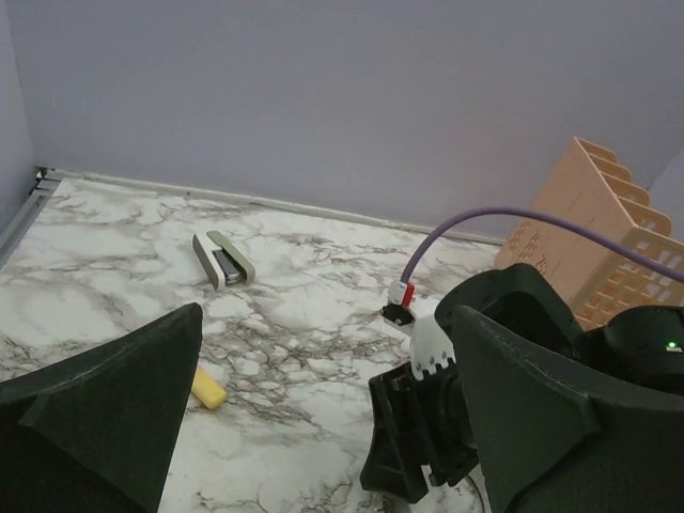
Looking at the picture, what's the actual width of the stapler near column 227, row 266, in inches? 2.0 inches
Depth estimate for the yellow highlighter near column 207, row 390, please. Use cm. 43.2 centimeters
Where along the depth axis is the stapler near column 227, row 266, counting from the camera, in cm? 57.7 centimeters
